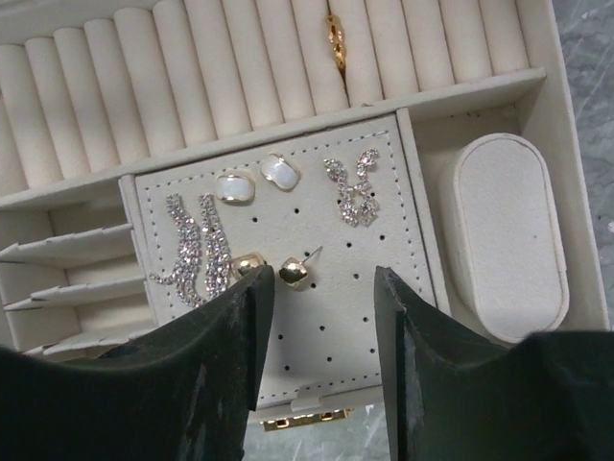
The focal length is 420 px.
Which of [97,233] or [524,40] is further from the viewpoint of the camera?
[97,233]

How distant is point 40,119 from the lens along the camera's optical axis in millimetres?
175

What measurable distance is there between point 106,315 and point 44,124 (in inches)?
3.51

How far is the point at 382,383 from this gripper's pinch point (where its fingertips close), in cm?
4.3

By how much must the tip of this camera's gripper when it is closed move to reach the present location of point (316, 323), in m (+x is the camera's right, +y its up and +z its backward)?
(-0.003, -0.016, -0.005)

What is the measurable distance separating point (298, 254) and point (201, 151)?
0.170ft

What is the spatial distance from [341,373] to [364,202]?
63 millimetres

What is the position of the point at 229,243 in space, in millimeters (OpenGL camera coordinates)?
(-28, -5, -158)

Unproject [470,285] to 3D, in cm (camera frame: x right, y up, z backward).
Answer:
(5.6, -1.9, -13.9)

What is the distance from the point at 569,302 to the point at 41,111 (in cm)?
21.2

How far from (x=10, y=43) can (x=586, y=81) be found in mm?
263

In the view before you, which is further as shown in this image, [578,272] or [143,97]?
[143,97]

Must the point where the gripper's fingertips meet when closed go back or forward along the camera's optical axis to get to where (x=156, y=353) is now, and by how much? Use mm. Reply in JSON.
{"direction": "back", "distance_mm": 70}

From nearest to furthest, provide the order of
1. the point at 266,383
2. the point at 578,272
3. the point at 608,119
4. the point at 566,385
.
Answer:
1. the point at 566,385
2. the point at 578,272
3. the point at 266,383
4. the point at 608,119

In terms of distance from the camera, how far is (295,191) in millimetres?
154

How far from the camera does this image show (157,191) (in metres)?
0.162

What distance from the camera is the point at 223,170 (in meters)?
0.158

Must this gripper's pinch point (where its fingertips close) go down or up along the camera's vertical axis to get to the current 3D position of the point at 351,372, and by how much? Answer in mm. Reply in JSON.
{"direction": "down", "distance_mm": 34}

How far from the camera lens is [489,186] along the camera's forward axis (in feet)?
0.441

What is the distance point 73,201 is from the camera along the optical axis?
18.4cm

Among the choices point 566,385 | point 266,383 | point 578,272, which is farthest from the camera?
point 266,383

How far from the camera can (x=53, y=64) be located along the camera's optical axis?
173 millimetres

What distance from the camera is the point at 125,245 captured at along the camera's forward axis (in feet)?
0.604

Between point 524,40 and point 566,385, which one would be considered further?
point 524,40

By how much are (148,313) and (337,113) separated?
5.08 inches

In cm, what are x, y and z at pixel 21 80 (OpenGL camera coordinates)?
(-11.4, 6.0, -17.4)

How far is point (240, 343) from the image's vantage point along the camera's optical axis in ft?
0.377
